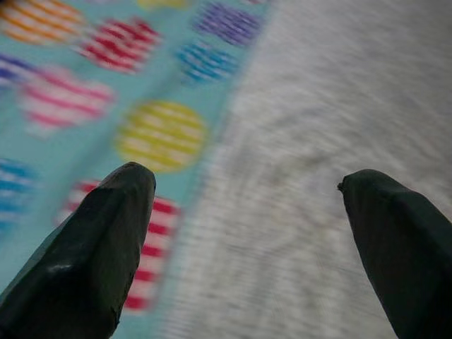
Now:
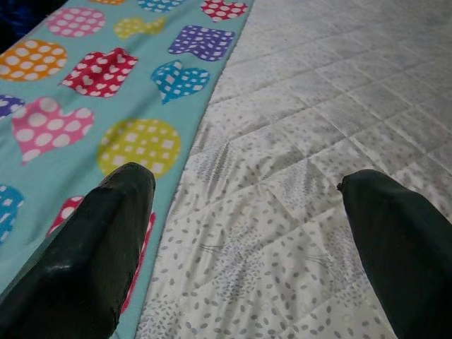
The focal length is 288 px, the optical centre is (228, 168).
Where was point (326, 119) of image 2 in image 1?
[351, 121]
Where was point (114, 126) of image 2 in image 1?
[135, 107]
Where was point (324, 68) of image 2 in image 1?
[350, 67]
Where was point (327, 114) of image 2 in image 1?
[352, 116]
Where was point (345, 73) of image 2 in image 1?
[370, 75]
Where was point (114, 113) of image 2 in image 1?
[135, 92]
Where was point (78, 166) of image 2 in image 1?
[97, 147]
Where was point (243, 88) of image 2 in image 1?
[268, 80]
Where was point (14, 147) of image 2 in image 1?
[28, 119]
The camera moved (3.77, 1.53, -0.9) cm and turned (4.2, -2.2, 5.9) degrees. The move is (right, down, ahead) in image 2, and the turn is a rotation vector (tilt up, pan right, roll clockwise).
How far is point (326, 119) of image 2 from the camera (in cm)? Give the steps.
In image 1: (351, 121)
Lens distortion: small
Corrected for the turn = (351, 121) rotated by (-4.2, 2.2, -5.9) degrees = (358, 129)
Shift in x = 358 − 326 = 32 px
Pixels from centre = 358 − 228 = 130 px
Depth = (focal length × move right − pixels from centre × move ahead) ÷ shift = (288 × 3.77 − 130 × (-0.9)) ÷ 32 = (1085.76 − (-117)) ÷ 32 = 1202.76 ÷ 32 = 37.6 cm
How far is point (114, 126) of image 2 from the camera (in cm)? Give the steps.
In image 1: (135, 107)
Lens distortion: small
Corrected for the turn = (135, 107) rotated by (-4.2, 2.2, -5.9) degrees = (143, 138)
Shift in x = 143 − 114 = 29 px
Pixels from centre = 143 − 228 = -85 px
Depth = (focal length × move right − pixels from centre × move ahead) ÷ shift = (288 × 3.77 − (-85) × (-0.9)) ÷ 29 = (1085.76 − 76.5) ÷ 29 = 1009.26 ÷ 29 = 34.8 cm
